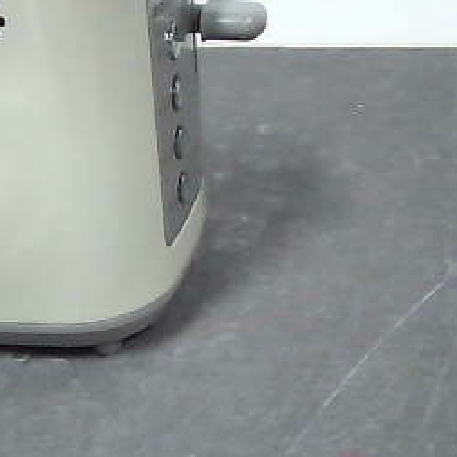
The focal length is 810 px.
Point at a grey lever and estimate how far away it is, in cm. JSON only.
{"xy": [223, 20], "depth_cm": 34.9}
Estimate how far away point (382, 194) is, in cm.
48.2
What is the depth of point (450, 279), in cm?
40.0
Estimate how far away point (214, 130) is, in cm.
57.7
